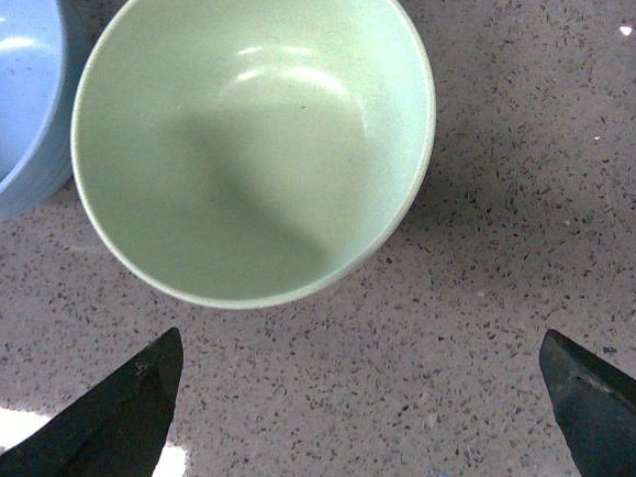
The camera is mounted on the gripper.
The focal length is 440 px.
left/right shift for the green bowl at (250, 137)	left: 39 millimeters
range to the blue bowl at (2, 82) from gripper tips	251 millimeters
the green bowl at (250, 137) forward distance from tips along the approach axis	130 millimeters
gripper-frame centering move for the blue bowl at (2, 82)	left: 180 millimeters; up: 26 millimeters
